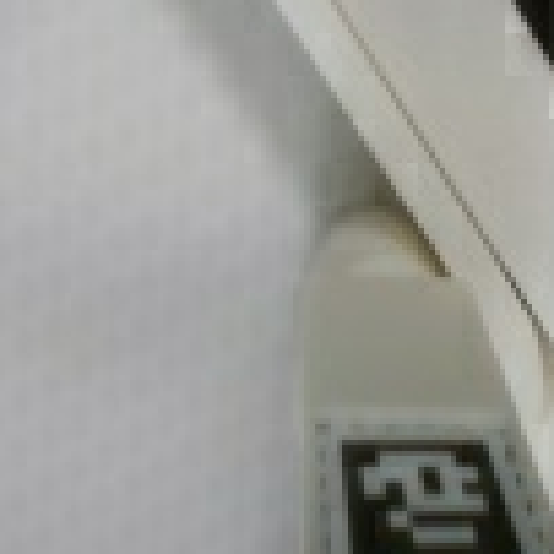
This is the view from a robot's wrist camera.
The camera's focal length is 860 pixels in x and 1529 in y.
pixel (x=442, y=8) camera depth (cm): 15
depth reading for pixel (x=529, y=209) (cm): 16
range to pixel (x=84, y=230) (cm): 18
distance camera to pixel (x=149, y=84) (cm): 18
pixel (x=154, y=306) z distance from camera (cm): 19
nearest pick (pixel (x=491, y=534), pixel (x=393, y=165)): pixel (x=491, y=534)
